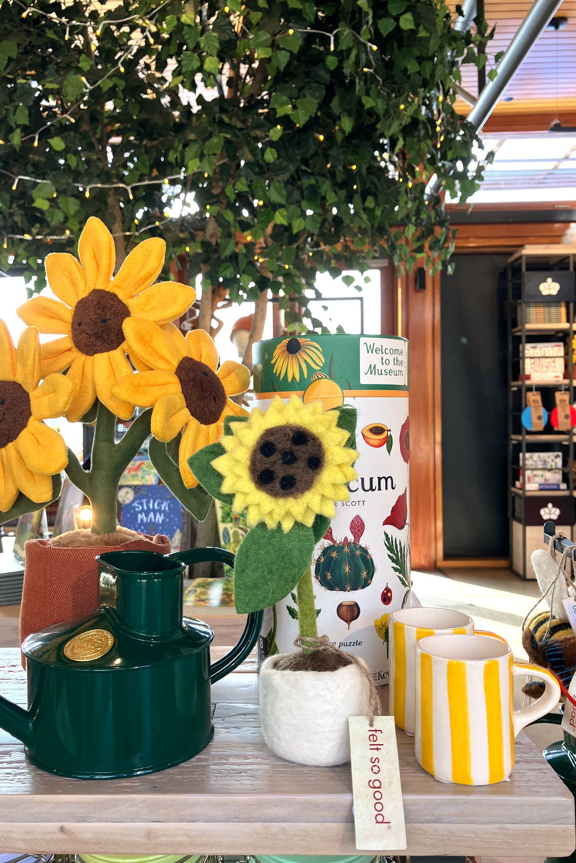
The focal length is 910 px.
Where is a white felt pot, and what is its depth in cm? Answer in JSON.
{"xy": [311, 712], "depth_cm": 57.6}
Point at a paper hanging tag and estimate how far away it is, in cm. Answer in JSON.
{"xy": [376, 785], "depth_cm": 55.3}
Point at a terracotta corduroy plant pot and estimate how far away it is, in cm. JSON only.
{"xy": [72, 574], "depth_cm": 63.0}
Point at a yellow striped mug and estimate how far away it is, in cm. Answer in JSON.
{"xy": [473, 708], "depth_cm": 54.8}
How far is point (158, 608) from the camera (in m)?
0.580
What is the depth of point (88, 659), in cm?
56.6
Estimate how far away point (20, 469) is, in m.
0.597
